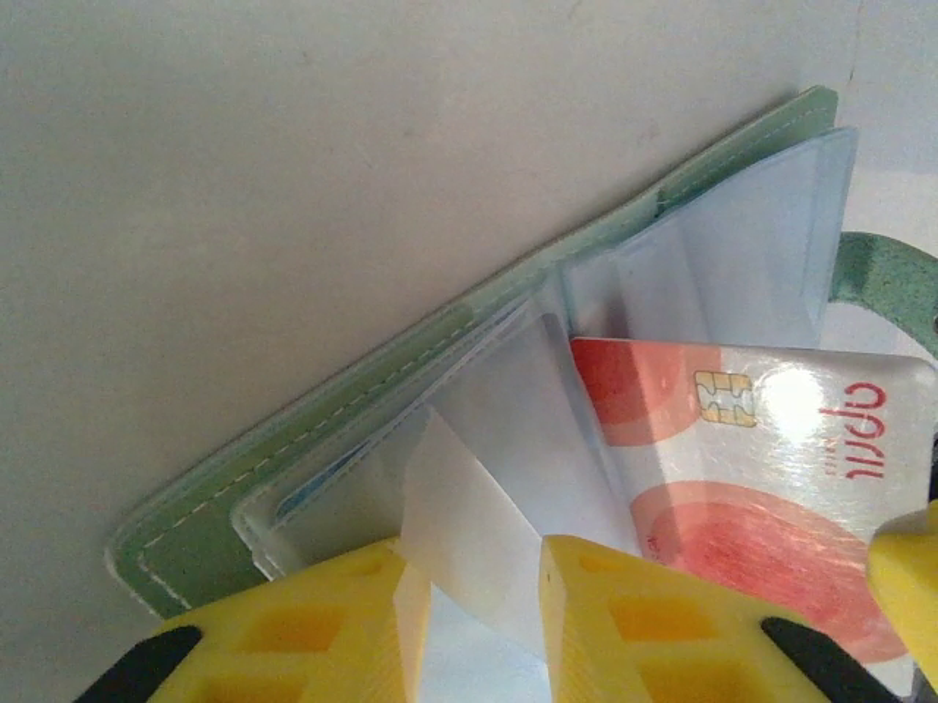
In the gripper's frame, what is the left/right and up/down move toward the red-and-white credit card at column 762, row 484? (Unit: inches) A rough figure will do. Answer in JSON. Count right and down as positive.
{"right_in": 2, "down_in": 0}
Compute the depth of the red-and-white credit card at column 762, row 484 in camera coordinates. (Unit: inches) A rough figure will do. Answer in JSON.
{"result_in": 4}
